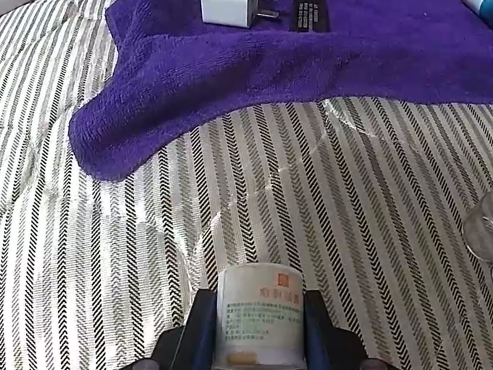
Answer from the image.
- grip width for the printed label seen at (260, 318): 23 mm
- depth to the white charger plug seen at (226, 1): 175 mm
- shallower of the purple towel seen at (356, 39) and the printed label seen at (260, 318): the printed label
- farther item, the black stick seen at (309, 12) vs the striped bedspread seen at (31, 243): the black stick
